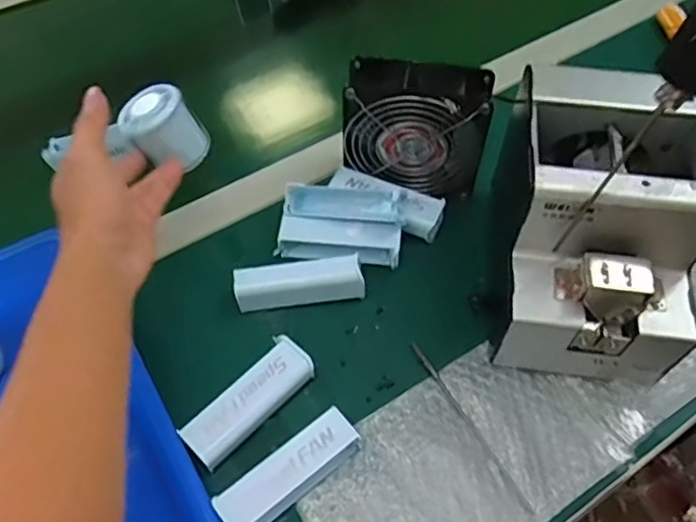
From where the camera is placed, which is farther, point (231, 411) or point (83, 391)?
point (231, 411)

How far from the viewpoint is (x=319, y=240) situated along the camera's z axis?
520 mm

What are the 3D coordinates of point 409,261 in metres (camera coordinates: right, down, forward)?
(0.053, 0.000, 0.527)

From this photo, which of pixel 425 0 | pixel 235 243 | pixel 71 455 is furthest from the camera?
pixel 425 0

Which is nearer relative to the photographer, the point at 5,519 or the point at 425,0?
the point at 5,519

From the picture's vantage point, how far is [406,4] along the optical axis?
3.947 ft

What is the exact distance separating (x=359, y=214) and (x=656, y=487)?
34.15 inches

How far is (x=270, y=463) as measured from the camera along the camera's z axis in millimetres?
405

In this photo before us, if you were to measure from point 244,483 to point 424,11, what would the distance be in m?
1.07

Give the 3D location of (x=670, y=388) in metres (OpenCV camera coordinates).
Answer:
(0.237, 0.094, 0.447)

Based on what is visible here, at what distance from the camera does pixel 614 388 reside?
0.46 metres

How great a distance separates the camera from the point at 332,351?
479 mm

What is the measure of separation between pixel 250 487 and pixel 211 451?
3.9 cm

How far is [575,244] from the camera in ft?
1.45

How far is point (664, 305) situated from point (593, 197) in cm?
9.5

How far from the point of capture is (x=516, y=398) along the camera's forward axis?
0.45 m

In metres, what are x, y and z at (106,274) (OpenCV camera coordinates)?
(-0.145, 0.008, 0.371)

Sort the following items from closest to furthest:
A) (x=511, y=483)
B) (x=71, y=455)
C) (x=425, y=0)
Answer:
(x=71, y=455)
(x=511, y=483)
(x=425, y=0)

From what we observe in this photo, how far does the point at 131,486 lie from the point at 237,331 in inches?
5.37

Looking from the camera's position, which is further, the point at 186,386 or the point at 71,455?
the point at 186,386

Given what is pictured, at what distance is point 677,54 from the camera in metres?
0.30

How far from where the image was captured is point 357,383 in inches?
18.24

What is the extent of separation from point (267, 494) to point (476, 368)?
7.07 inches
